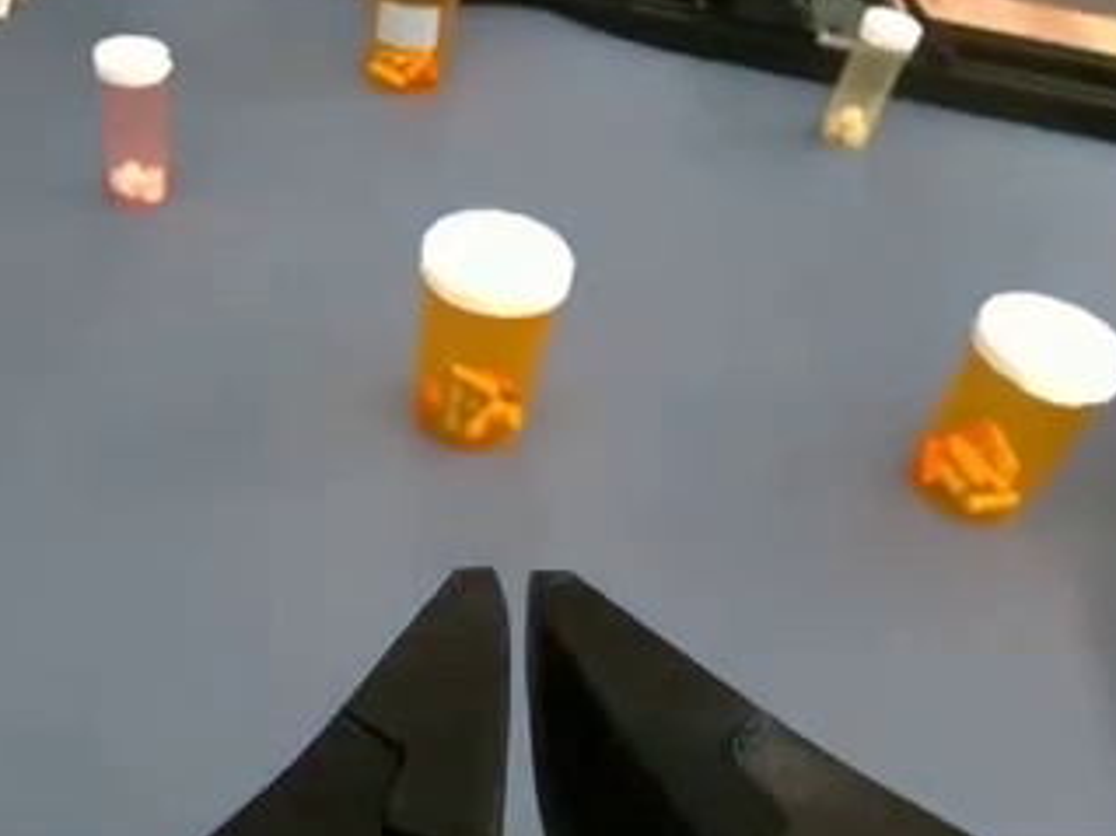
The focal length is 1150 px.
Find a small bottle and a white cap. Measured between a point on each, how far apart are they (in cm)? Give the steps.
Small bottle: pixel (883, 47), depth: about 51.5 cm
White cap: pixel (495, 253), depth: about 34.0 cm
Gap in the image plane: about 22.2 cm
Depth gap = 51.5 - 34.0 = 17.5 cm
Total distance = sqrt(gap in the image plane^2 + depth gap^2) = sqrt(22.2^2 + 17.5^2) = 28.3 cm
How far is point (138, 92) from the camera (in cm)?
41.2
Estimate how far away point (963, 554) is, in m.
0.36
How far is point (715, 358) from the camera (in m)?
0.42
